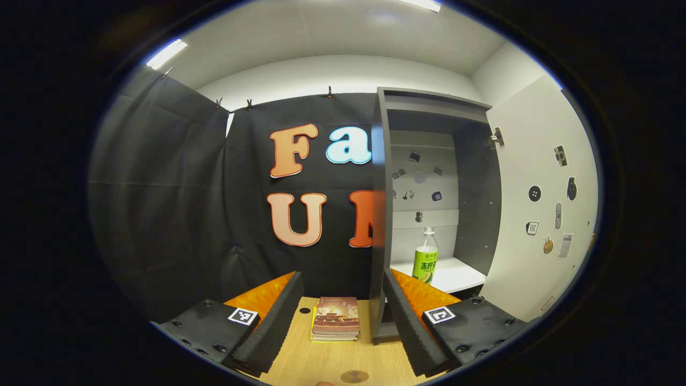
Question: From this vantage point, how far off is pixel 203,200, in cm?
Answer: around 68.3 centimeters

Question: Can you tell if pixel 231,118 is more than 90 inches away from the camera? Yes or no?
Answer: no

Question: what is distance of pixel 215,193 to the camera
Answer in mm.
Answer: around 775 millimeters

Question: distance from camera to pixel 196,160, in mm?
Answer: around 643 millimeters

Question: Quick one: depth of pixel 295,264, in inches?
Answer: around 34.2 inches

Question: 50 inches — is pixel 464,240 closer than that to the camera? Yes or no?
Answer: yes

